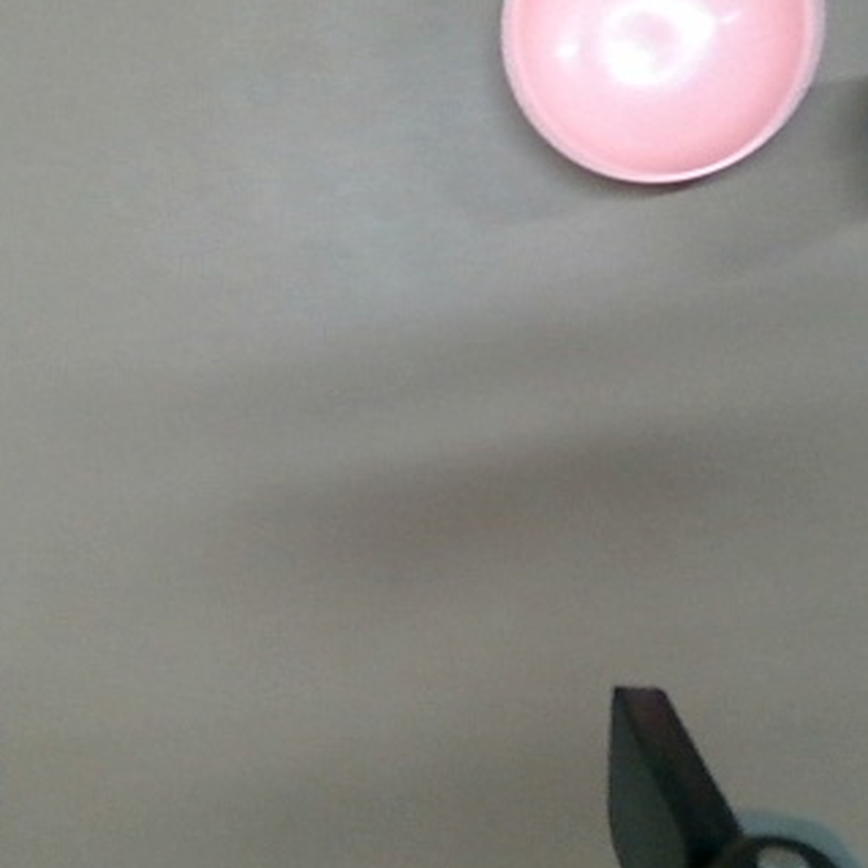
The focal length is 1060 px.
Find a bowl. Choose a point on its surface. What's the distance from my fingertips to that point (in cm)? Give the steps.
Where the fingertips would meet: pixel (310, 708), depth ≈ 16.4 cm
Bowl: pixel (665, 6), depth ≈ 49.8 cm
Forward = object depth - fingertip depth = 49.8 - 16.4 = 33.4 cm
Right of the fingertips ≈ 14.6 cm
Down from the fingertips ≈ -21.1 cm
Straight-line distance = √(forward² + right² + down²) = √(33.4² + 14.6² + (-21.1)²) = 42.1 cm
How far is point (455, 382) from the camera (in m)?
0.536
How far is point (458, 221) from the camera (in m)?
0.530
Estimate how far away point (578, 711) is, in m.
0.545
